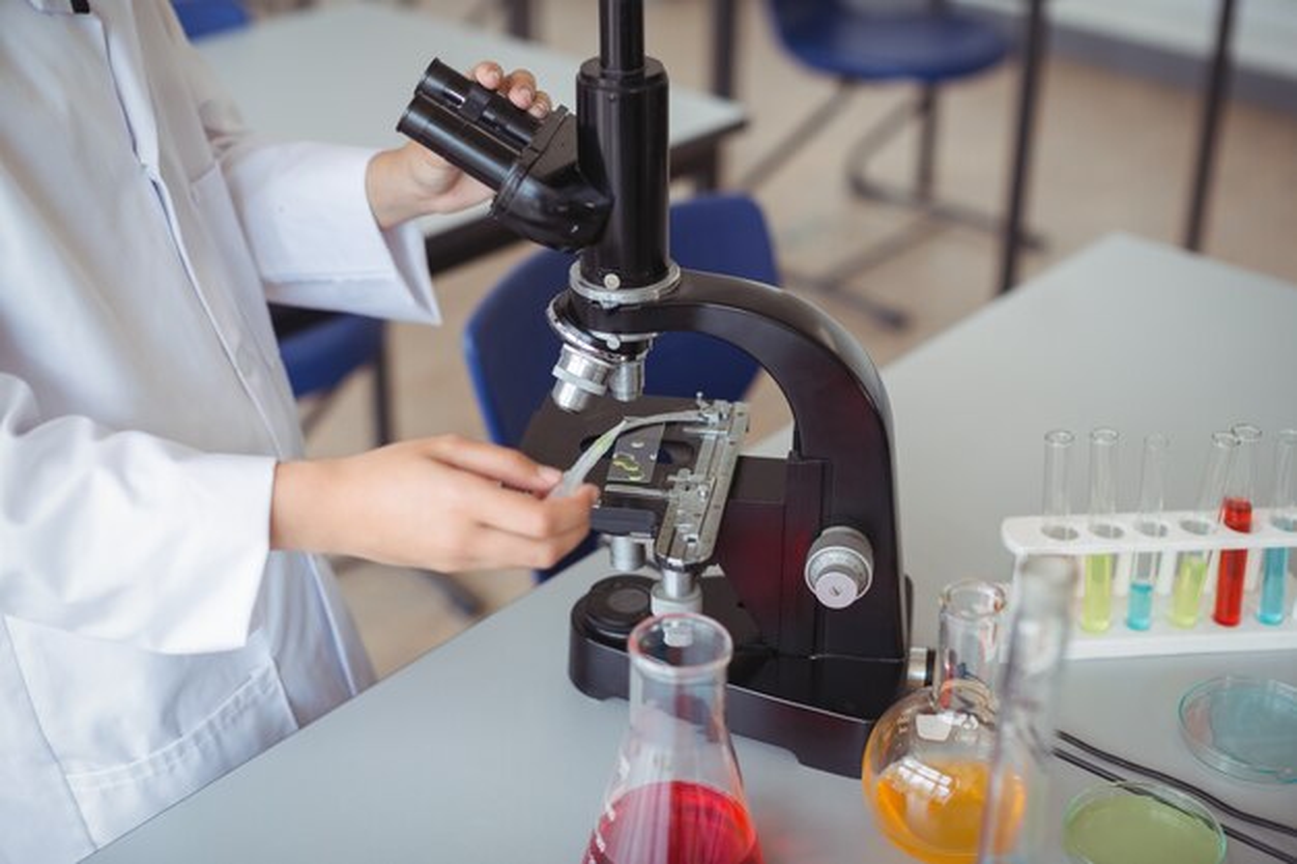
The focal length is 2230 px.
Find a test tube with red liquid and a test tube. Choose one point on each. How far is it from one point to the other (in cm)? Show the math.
Test tube with red liquid: pixel (1237, 523), depth ≈ 158.8 cm
Test tube: pixel (1101, 529), depth ≈ 160.8 cm
Difference in the image plane ≈ 9.4 cm
Depth difference = 160.8 - 158.8 = 2.0 cm
Total distance = √(difference in the image plane² + depth difference²) = √(9.4² + 2.0²) = 9.6 cm
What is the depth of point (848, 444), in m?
1.468
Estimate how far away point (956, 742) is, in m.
1.426
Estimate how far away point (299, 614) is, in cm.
172.0
